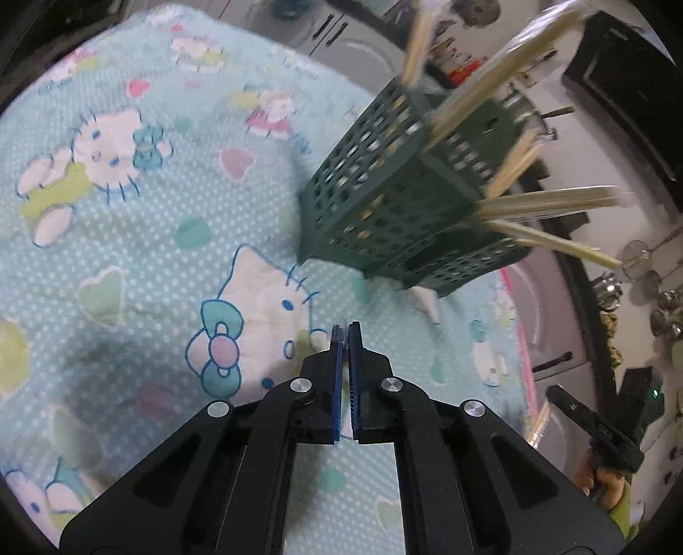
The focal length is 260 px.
the cartoon-cat cloth located at (x=128, y=256) distance from lens	103 mm
Euclidean distance the point at (x=299, y=51) to the dark green perforated utensil basket located at (x=384, y=205)	1049 mm
point-to-point distance the point at (x=175, y=111)–the cartoon-cat cloth located at (x=128, y=256)	139 mm
the dark green perforated utensil basket located at (x=384, y=205) depth from viewpoint	139 mm
relative depth the point at (x=175, y=111) wrt the point at (x=199, y=294)	33 mm
camera-to-point at (x=299, y=51) distance	754 mm
camera-to-point at (x=270, y=170) distance	194 mm
the point at (x=385, y=324) observed depth	197 mm
